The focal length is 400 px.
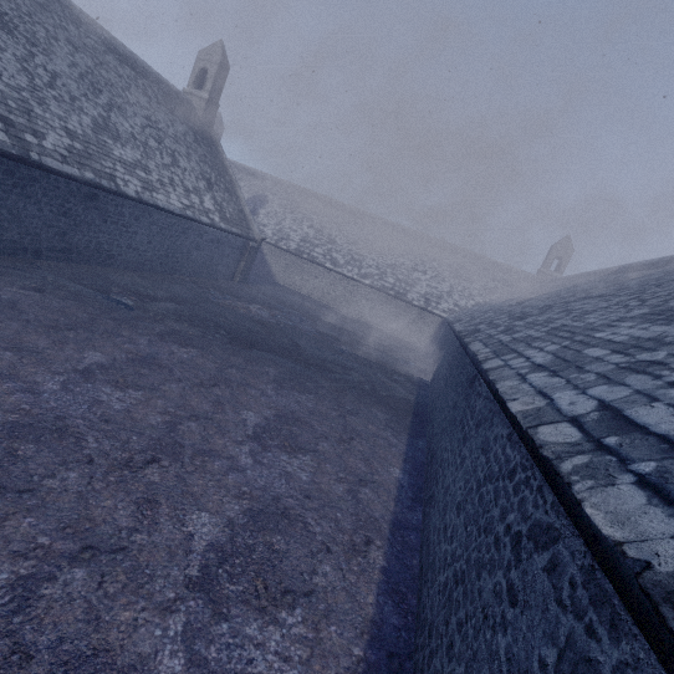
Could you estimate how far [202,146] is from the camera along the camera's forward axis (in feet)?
72.7

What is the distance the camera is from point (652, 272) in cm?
1518

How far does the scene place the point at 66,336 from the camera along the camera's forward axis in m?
8.08

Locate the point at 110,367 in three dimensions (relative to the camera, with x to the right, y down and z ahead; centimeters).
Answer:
(-444, 58, 763)

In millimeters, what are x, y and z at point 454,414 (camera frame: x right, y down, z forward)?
(2495, 1639, 8717)

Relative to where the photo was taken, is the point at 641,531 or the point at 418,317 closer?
the point at 641,531

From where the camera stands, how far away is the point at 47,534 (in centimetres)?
394

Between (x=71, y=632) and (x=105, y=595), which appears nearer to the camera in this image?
(x=71, y=632)

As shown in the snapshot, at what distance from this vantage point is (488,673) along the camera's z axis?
2866 mm

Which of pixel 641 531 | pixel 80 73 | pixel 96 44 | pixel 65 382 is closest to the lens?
pixel 641 531

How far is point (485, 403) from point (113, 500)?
17.5 ft

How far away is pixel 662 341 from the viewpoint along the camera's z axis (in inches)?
192

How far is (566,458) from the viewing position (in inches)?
111

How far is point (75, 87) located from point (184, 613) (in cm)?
1696

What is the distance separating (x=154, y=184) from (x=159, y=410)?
12.7 metres

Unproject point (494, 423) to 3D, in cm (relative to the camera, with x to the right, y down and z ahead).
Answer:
(208, 113, 544)

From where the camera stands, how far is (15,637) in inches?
121

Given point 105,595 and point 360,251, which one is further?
point 360,251

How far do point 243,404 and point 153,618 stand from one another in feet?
16.5

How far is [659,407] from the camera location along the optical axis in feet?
10.4

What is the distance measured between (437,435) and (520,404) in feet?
18.9

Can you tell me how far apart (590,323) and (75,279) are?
13.5 meters

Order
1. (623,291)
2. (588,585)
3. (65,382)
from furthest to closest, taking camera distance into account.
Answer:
(623,291) → (65,382) → (588,585)
